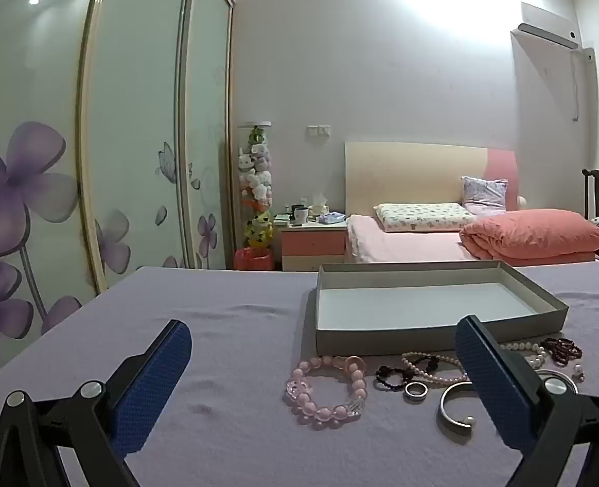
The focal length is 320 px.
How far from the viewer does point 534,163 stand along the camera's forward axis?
218.3cm

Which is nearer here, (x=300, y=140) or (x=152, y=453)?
(x=152, y=453)

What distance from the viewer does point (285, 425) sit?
23.3 centimetres

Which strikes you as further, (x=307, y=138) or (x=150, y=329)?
(x=307, y=138)

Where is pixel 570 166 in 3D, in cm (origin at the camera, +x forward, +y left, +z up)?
(214.1, -257.2, 70.9)

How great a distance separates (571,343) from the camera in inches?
10.47

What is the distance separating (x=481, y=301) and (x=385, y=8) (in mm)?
2551

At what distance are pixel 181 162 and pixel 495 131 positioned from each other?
2.381 metres

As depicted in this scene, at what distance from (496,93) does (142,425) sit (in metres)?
2.928

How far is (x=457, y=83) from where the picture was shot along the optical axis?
209.4 cm

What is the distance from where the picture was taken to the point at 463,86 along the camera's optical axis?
2094mm

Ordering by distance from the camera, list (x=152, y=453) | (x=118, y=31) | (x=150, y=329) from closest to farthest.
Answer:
(x=152, y=453) → (x=150, y=329) → (x=118, y=31)

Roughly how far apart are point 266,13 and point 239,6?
25.4cm

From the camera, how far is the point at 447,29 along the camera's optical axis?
1971mm

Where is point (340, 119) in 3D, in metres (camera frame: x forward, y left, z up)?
(2.260, -0.304, 0.934)

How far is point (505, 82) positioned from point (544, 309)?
104.07 inches

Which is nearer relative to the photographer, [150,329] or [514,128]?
[150,329]

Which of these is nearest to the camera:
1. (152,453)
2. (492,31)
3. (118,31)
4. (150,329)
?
(152,453)

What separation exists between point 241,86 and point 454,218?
1846mm

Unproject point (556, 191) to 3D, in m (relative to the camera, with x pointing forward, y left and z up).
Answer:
(2.216, -2.376, 0.457)

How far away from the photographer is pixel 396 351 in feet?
1.039

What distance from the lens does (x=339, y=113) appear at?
2247 mm

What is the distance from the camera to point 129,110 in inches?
40.83
